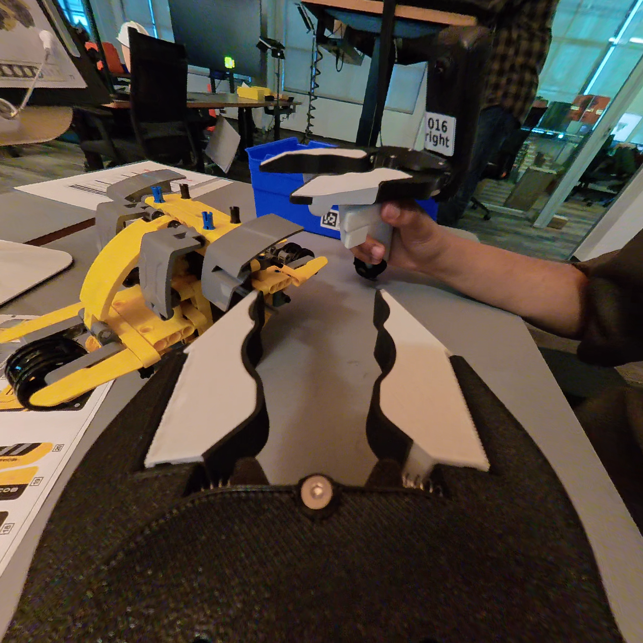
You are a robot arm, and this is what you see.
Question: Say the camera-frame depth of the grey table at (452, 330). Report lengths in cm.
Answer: It's 30.1 cm away.

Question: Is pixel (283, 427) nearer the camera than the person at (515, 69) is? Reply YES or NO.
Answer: YES

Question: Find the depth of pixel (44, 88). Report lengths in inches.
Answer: 8.8 in or so.

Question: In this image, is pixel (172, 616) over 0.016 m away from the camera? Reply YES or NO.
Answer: YES

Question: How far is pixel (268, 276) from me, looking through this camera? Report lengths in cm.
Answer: That's 19.9 cm.

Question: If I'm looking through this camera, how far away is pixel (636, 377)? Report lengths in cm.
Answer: 111.2 cm, roughly.

